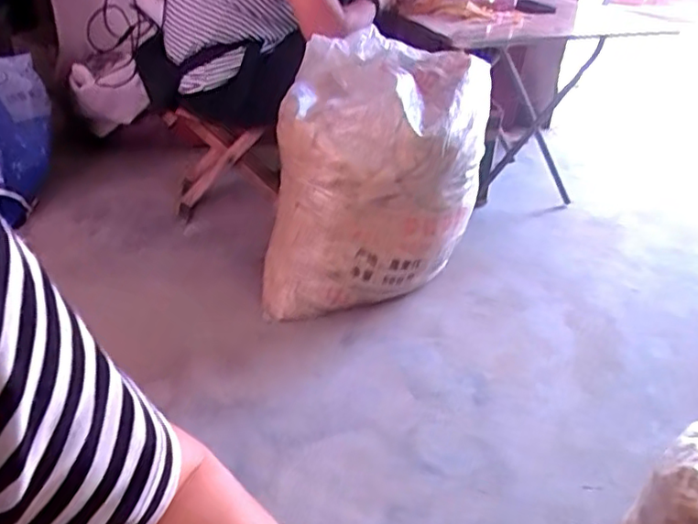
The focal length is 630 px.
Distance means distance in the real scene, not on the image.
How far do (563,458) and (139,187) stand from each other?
118.2 centimetres

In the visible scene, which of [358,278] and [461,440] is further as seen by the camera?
[358,278]

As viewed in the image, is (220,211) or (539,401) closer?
(539,401)

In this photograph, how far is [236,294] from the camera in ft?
4.36

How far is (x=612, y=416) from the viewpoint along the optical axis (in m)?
1.07

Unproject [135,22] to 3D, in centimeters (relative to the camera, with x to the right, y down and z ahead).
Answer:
(-48.7, -54.5, 142.7)

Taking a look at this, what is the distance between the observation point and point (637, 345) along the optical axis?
1.21 m

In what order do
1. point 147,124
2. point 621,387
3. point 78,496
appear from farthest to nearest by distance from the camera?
point 147,124
point 621,387
point 78,496

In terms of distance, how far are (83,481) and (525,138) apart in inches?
69.86

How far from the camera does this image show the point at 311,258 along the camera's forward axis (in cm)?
116.2

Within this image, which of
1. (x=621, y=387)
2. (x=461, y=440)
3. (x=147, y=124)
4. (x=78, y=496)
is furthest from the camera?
(x=147, y=124)

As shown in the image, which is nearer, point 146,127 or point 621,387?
point 621,387

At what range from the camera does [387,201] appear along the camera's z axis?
3.684ft

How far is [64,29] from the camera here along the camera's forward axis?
219.1 cm

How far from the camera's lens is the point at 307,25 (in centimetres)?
118.4

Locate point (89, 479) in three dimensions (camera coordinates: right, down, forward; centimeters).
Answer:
(-10.4, 8.7, 25.1)

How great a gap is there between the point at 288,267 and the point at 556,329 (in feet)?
1.74

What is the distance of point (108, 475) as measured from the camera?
0.849 feet

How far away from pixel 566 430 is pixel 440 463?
24.7 centimetres

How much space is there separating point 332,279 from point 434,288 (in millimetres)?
255

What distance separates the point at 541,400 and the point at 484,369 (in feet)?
0.36

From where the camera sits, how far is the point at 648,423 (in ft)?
3.45

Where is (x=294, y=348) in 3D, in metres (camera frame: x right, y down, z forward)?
(-0.099, 0.157, 1.135)
